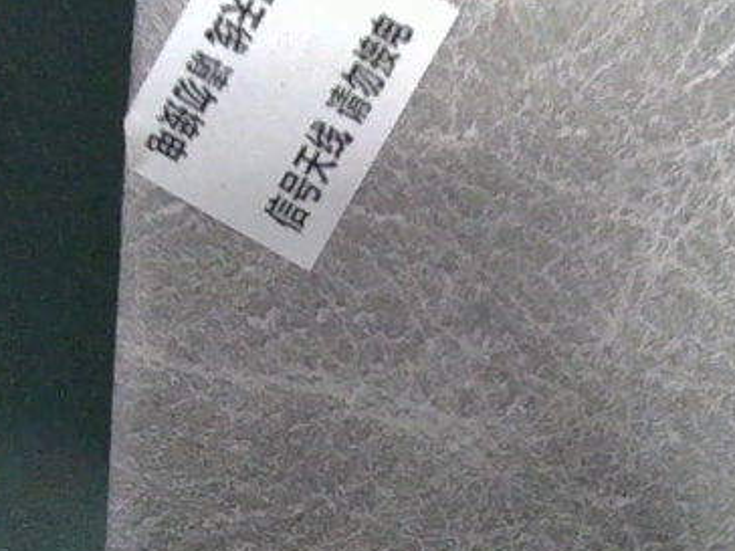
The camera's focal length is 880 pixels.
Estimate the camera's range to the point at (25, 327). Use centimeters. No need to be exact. That's 14 cm.
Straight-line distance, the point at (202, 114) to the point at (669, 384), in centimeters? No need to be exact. Just about 5 cm.
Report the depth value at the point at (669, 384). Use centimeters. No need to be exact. The point at (669, 384) sits about 7 cm away.
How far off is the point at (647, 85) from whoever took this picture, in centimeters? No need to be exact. It's 7 cm away.
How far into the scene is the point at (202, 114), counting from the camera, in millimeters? It's about 73 mm away.
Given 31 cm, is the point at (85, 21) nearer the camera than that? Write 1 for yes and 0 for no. 1
